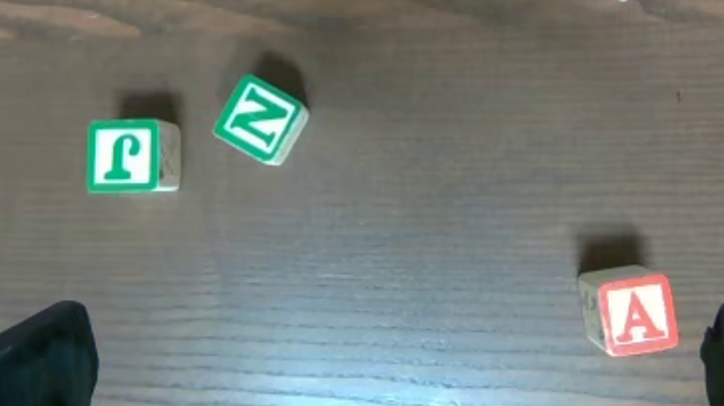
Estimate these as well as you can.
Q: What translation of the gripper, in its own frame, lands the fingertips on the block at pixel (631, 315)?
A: 3.9in right; 4.7in down; 5.2in forward
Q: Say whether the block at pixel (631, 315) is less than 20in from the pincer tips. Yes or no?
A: Yes
